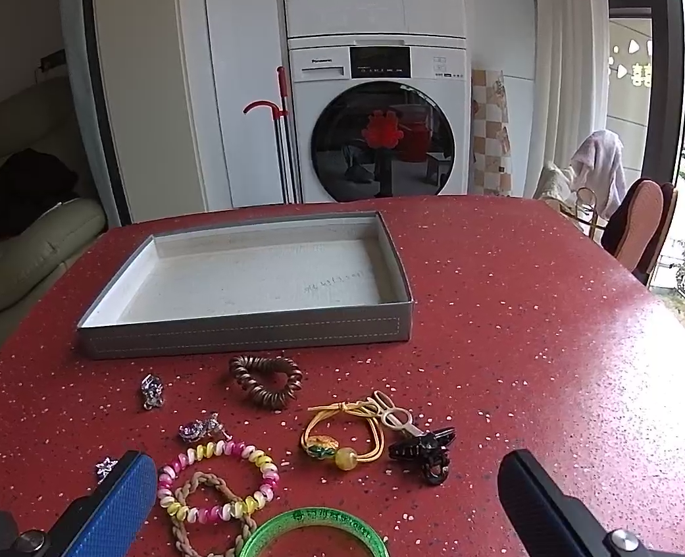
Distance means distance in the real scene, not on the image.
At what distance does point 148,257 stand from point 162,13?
0.845 metres

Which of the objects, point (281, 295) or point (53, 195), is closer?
point (281, 295)

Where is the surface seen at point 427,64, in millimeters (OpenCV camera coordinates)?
(284, -725, 1203)

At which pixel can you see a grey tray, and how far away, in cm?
(244, 326), 30.5 cm

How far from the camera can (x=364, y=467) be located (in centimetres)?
21.8

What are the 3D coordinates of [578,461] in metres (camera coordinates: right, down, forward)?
(0.152, 0.109, 0.205)

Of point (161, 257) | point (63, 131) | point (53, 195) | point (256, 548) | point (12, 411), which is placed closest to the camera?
point (256, 548)

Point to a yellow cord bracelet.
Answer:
[341,440]

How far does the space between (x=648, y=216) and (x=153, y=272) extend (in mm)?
949

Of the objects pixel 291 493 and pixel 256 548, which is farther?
pixel 291 493

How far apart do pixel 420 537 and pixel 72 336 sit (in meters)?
0.382

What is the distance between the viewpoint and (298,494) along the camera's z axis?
20.3 centimetres

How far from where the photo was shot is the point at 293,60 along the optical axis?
1191 mm

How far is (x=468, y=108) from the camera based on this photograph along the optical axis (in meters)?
1.284

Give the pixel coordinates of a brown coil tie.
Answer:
(265, 380)

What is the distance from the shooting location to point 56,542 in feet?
0.175

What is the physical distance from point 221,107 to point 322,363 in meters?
1.258

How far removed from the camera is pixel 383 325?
0.312 m

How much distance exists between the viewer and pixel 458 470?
0.694 feet

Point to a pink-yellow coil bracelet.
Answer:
(219, 482)

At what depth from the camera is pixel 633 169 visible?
4.329 ft
